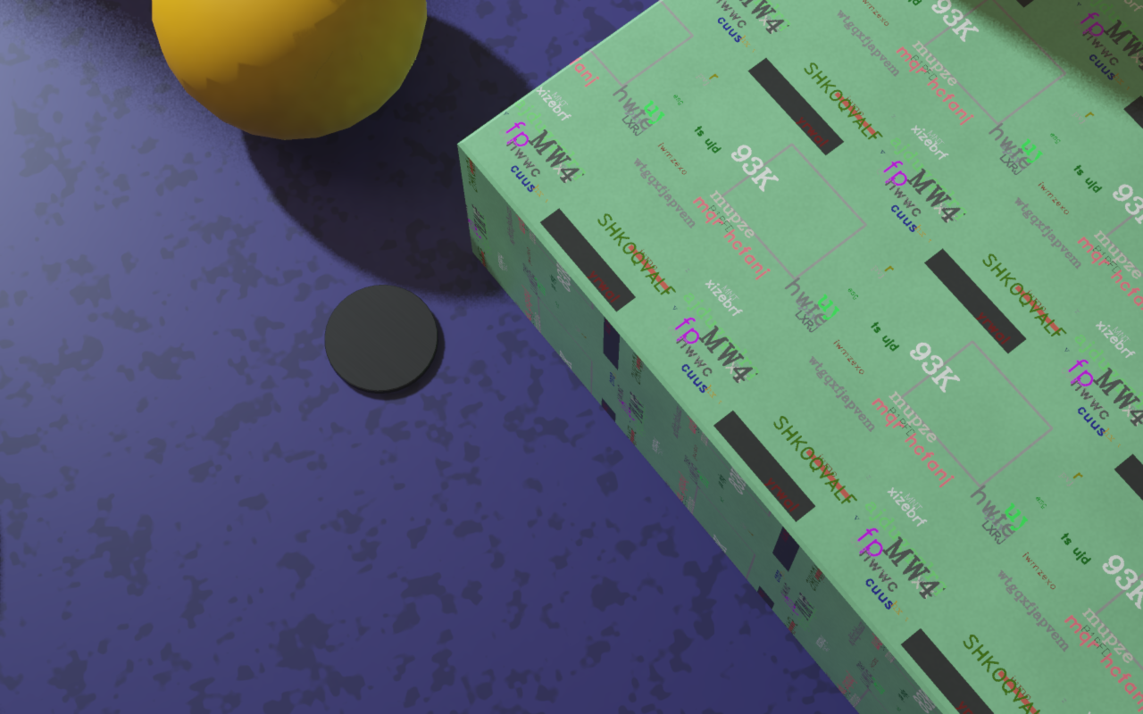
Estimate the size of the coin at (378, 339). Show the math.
Real size: about 2.5 cm
Opposite edges: (324, 339), (438, 339)
Size in the image = 438 - 324 = 114 px
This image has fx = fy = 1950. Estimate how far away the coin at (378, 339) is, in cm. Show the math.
Depth = focal length * real size / size in the image = 1950 * 2.5 / 114 = 42.8 cm
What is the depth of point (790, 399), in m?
0.367
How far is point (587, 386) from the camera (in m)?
0.426
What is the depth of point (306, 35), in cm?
40.4
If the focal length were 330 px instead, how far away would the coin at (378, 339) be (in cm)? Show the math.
Depth = focal length * real size / size in the image = 330 * 2.5 / 114 = 7.2 cm
